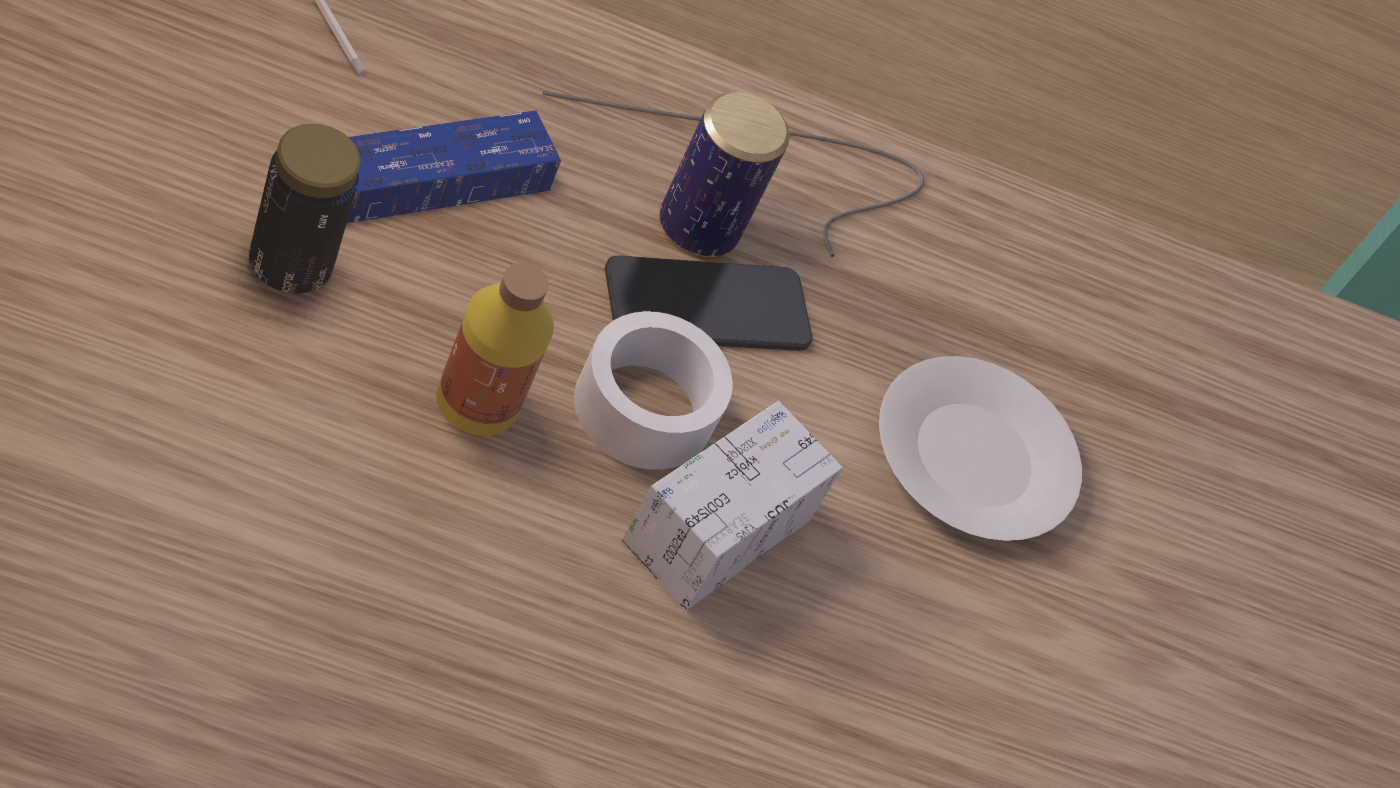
Estimate how far from the lens the surface at (1147, 759) is. In feet, please.
Answer:
5.3 ft.
How far does the camera sit from the jar at (304, 208)? In feet, please.
Answer:
It's roughly 5.0 ft from the lens.
Is the surface at (794, 653) nearer than 3.4 ft to the camera or not?
Answer:
Nope
Guess how far the box at (731, 504) is from the lens. In feet, please.
Answer:
Approximately 5.0 ft.
Give me the depth of the bottle at (497, 353). In feet, please.
Answer:
5.0 ft from the camera.
How far apart, point to point, are the bottle at (497, 353) and the jar at (304, 208)? In feet, please.
Answer:
I'd say 0.5 ft.
So which is further, the surface at (669, 449) or the surface at (1250, 122)?
Answer:
The surface at (1250, 122) lies farther out.
How far does the surface at (1147, 759) sit from the box at (731, 504)? In feet, please.
Answer:
Just about 1.2 ft.
